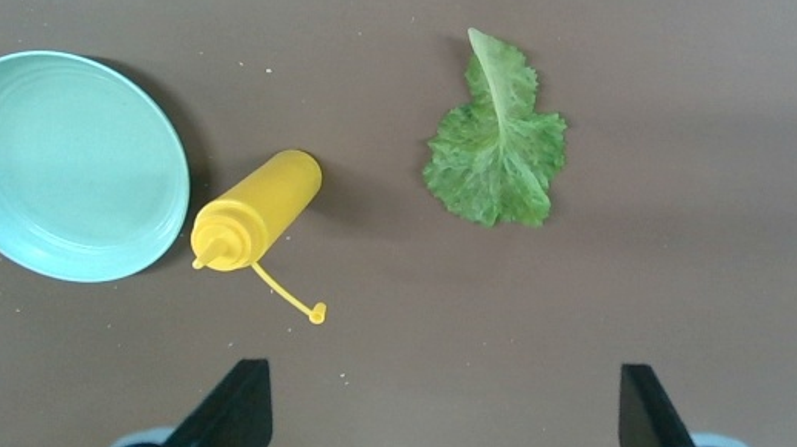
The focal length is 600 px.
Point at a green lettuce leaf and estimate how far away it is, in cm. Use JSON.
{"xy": [497, 151], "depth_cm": 48.6}
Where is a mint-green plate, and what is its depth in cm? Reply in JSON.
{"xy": [91, 169], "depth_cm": 50.4}
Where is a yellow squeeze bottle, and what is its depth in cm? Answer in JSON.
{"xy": [242, 223], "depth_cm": 36.9}
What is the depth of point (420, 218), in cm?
52.4
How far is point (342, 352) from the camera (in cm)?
56.4
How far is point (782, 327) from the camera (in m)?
0.56
